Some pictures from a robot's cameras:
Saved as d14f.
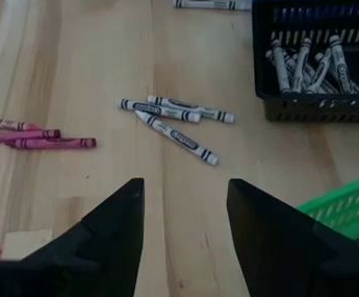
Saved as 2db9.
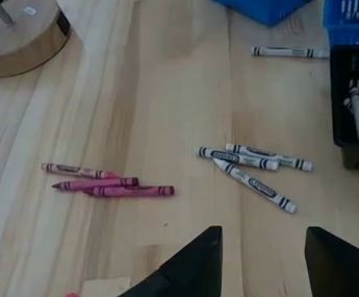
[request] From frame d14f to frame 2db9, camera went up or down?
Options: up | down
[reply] up
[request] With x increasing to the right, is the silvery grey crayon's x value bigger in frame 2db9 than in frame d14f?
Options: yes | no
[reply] yes
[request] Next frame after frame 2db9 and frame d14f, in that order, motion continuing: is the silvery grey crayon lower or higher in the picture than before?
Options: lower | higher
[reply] higher
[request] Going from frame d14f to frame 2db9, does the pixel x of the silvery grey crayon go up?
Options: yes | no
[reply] yes
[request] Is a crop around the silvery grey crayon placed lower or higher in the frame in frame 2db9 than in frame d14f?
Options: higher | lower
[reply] lower
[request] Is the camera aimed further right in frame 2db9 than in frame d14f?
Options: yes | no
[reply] no
